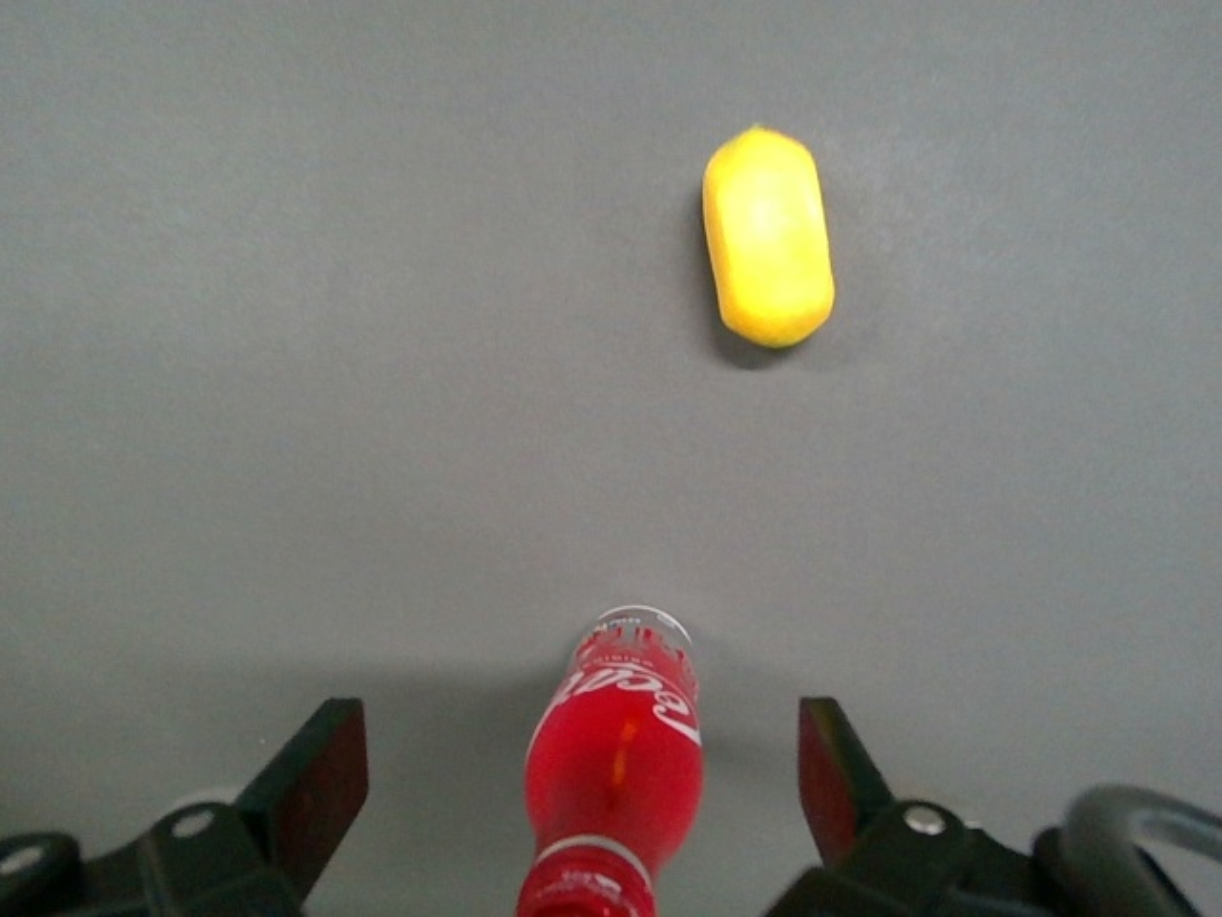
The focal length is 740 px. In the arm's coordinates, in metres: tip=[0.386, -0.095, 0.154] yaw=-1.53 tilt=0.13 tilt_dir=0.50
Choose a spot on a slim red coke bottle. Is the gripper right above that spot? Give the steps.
Slim red coke bottle: at (615, 765)
Spot straight below the gripper: (622, 575)
Offset right in the picture ~ 0.006 m
Offset up in the picture ~ -0.024 m
Picture right, in the arm's axes = (cos(yaw), sin(yaw)) = (cos(-1.53), sin(-1.53)) = (0.041, -0.999)
Picture up, in the arm's axes = (-sin(yaw), cos(yaw)) = (0.999, 0.041)
Move = offset right * picture right + offset up * picture up = 0.006 * (0.041, -0.999) + (-0.024) * (0.999, 0.041) = (-0.024, -0.007) m
New position = tip + move = (0.386, -0.095) + (-0.024, -0.007) = (0.362, -0.102) m
Length of the move = sqrt((-0.024)**2 + (-0.007)**2) = 0.025 m
Lined up (within 0.02 m)? 0.025 >= 0.02, so no
